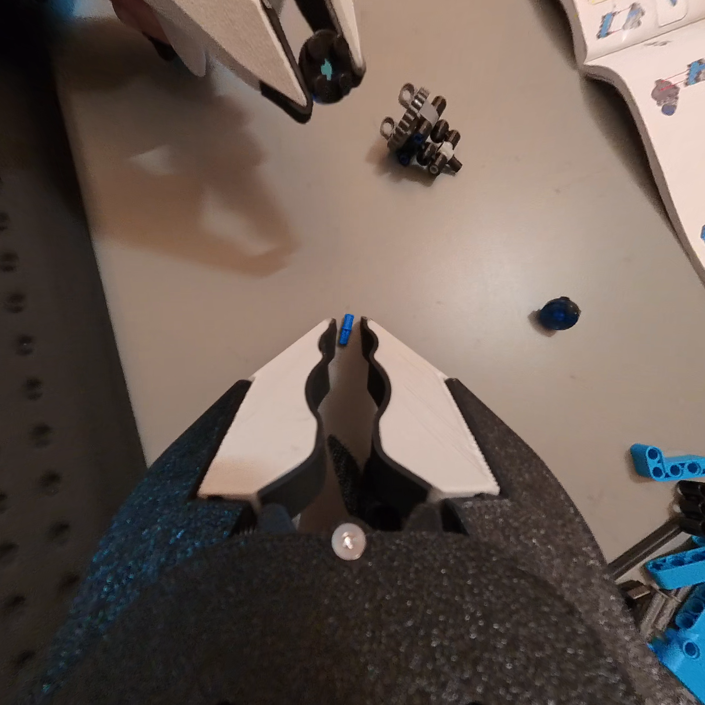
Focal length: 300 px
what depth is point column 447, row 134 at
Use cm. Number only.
15.8
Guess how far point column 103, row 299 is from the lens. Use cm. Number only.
15.7
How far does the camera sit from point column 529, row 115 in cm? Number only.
16.8
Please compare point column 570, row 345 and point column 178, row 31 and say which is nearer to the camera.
point column 178, row 31
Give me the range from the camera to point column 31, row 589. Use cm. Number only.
12.2
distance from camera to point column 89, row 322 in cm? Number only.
14.7
